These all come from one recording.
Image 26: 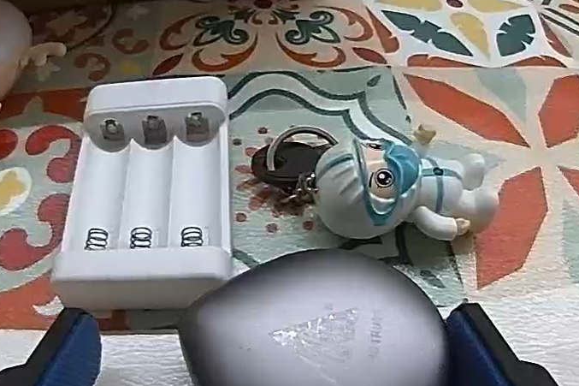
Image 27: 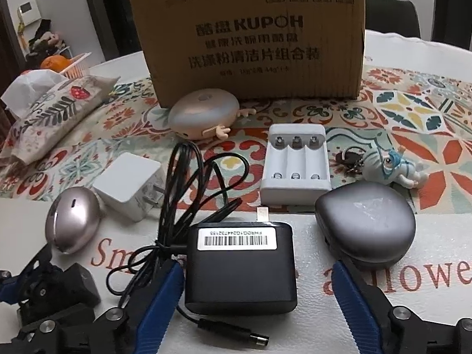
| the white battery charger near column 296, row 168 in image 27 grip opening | 4.7 cm. |
